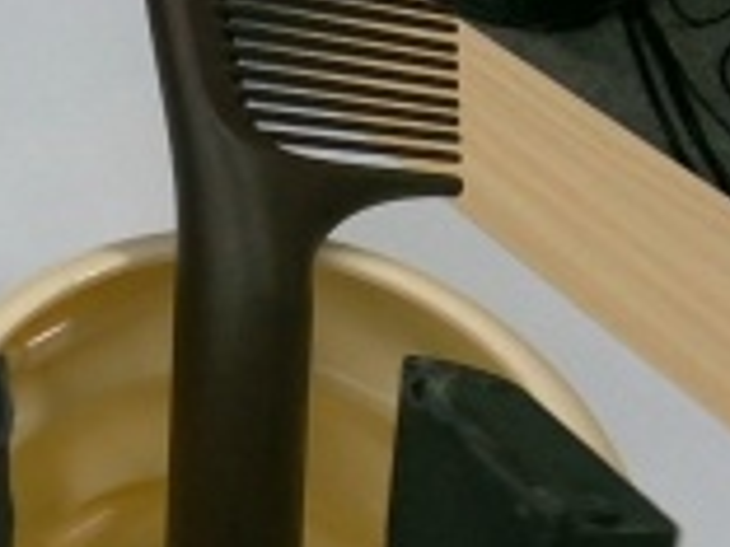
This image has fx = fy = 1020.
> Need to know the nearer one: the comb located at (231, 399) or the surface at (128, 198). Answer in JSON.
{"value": "comb located at (231, 399)"}
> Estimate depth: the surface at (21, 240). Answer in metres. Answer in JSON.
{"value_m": 0.274}
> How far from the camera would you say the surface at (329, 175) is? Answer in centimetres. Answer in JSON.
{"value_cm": 11.4}
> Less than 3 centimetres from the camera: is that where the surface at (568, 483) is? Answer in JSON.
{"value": false}
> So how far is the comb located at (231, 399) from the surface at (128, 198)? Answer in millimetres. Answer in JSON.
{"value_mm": 202}
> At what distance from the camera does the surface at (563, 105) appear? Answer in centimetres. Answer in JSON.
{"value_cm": 39.3}
